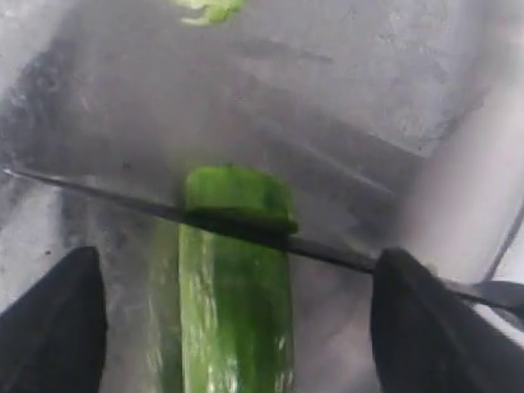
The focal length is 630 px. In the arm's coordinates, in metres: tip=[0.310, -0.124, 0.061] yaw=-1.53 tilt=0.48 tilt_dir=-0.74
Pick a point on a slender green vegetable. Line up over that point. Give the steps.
Slender green vegetable: pixel (235, 333)
Where the gripper would land: (239, 291)
Gap right in the image ≈ -0.001 m
Gap up in the image ≈ -0.007 m
Image right, in the arm's axes = (cos(yaw), sin(yaw)) = (cos(-1.53), sin(-1.53)) = (0.041, -0.999)
Image up, in the arm's axes = (-sin(yaw), cos(yaw)) = (0.999, 0.041)
Move = gap right × image right + gap up × image up = -0.001 × (0.041, -0.999) + (-0.007) × (0.999, 0.041) = (-0.007, 0.001) m
New position = tip + move = (0.310, -0.124) + (-0.007, 0.001) = (0.303, -0.123) m
Distance to move = √((-0.007)² + 0.001²) = 0.007 m
Lined up to begin with (within 0.02 m)? 0.007 < 0.02, so yes
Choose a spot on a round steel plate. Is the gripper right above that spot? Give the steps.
Round steel plate: pixel (463, 40)
Where the gripper would land: (239, 291)
Gap right in the image ≈ 0.080 m
Gap up in the image ≈ 0.056 m
Image right, in the arm's axes = (cos(yaw), sin(yaw)) = (cos(-1.53), sin(-1.53)) = (0.041, -0.999)
Image up, in the arm's axes = (-sin(yaw), cos(yaw)) = (0.999, 0.041)
Move = gap right × image right + gap up × image up = 0.080 × (0.041, -0.999) + 0.056 × (0.999, 0.041) = (0.059, -0.078) m
New position = tip + move = (0.310, -0.124) + (0.059, -0.078) = (0.369, -0.202) m
Distance to move = √(0.059² + (-0.078)²) = 0.098 m
Lined up (within 0.02 m)? 0.098 ≥ 0.02, so no
